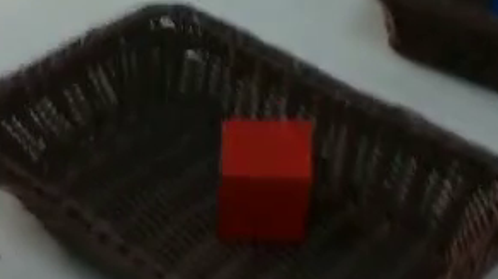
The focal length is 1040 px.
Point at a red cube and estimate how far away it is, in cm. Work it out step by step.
Position in the image: (266, 187)
Edge pixels: (263, 240), (269, 122)
Size in pixels = √((269 − 263)² + (240 − 122)²) = 118 px
Real size ≈ 6.5 cm
Depth = focal length × real size / size in pixels = 1040 × 6.5 / 118 = 57.3 cm
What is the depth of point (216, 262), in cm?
56.5
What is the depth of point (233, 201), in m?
0.56
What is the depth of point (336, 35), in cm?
75.9
